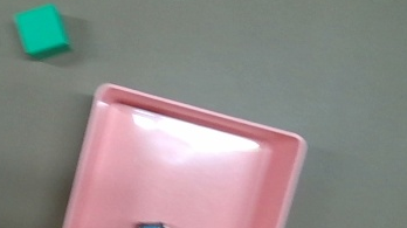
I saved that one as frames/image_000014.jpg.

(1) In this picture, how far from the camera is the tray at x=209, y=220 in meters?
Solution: 0.618 m
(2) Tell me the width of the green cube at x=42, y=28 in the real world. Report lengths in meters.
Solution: 0.056 m
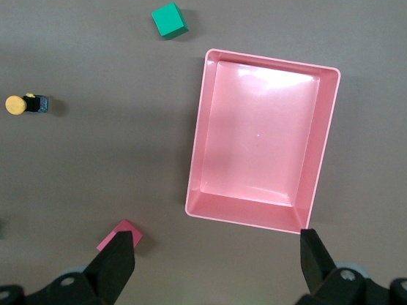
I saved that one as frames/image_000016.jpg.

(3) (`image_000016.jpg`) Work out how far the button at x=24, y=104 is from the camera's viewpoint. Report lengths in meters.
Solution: 0.542 m
